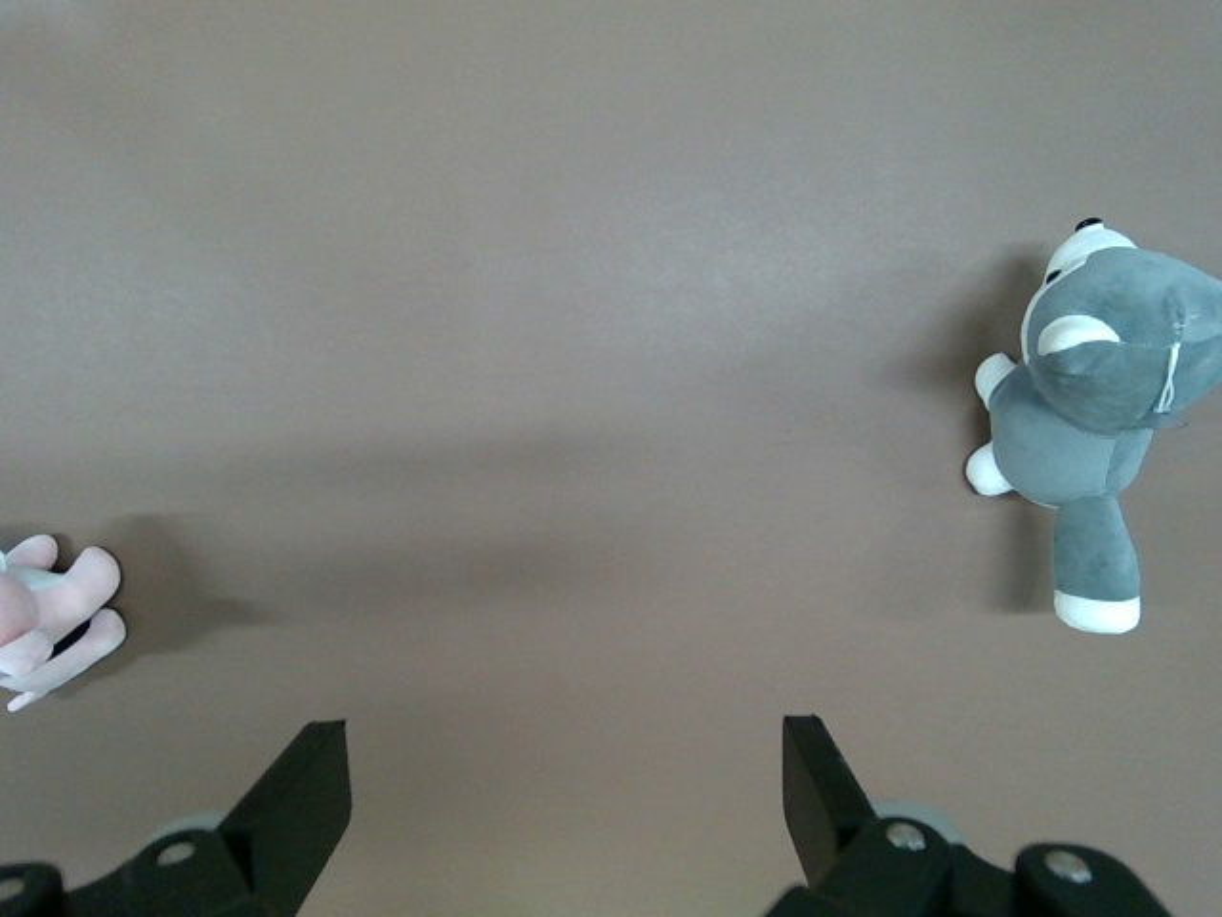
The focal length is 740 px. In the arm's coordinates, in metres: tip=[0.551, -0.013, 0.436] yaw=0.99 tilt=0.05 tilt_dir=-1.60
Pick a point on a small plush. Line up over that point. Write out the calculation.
Small plush: pixel (1121, 325)
Spot straight below the gripper: (618, 458)
Error right in the image ≈ 0.301 m
Error up in the image ≈ 0.097 m
Image right, in the arm's axes = (cos(yaw), sin(yaw)) = (cos(0.99), sin(0.99)) = (0.549, 0.836)
Image up, in the arm's axes = (-sin(yaw), cos(yaw)) = (-0.836, 0.549)
Move = error right × image right + error up × image up = 0.301 × (0.549, 0.836) + 0.097 × (-0.836, 0.549) = (0.084, 0.305) m
Target = tip + move = (0.551, -0.013) + (0.084, 0.305) = (0.635, 0.292) m
Length of the move = √(0.084² + 0.305²) = 0.316 m
Already lined up (within 0.02 m)? 0.316 ≥ 0.02, so no
